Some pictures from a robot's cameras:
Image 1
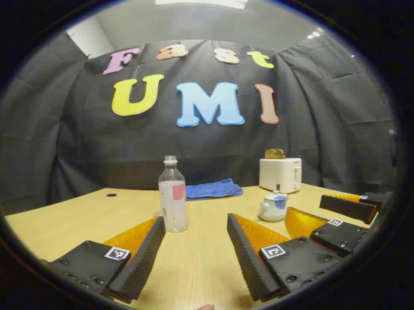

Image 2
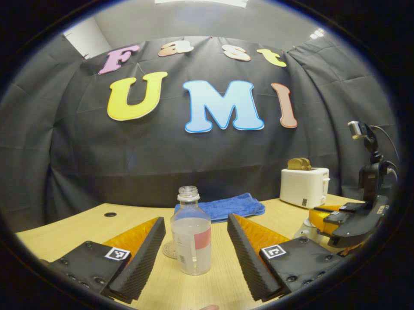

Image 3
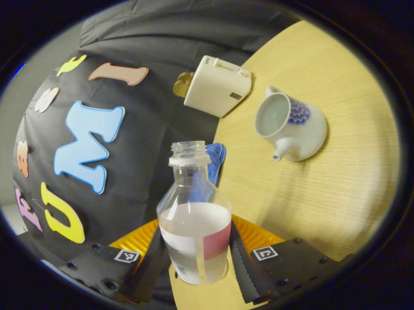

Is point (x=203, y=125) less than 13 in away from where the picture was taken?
No.
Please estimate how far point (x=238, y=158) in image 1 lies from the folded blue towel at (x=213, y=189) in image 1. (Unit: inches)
9.7
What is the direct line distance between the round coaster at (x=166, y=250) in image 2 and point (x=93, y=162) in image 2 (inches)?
24.6
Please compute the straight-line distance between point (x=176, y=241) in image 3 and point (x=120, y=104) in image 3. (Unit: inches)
21.9
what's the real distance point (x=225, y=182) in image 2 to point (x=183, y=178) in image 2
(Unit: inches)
7.5
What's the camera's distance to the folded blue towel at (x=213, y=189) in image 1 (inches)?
24.1
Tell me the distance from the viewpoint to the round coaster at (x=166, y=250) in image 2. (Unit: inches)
9.8
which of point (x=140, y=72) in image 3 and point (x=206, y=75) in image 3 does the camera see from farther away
point (x=140, y=72) in image 3
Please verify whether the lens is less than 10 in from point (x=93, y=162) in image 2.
No.
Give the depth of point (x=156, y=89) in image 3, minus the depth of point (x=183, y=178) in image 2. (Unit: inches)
-4.5
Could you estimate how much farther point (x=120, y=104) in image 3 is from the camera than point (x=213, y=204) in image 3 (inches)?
13.2
